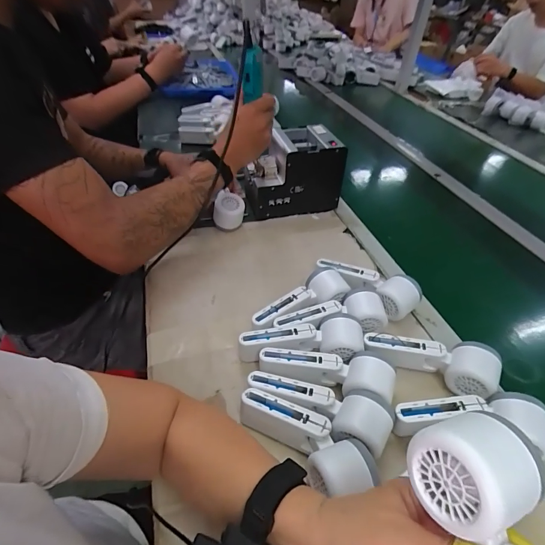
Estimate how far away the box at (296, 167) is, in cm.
75.0
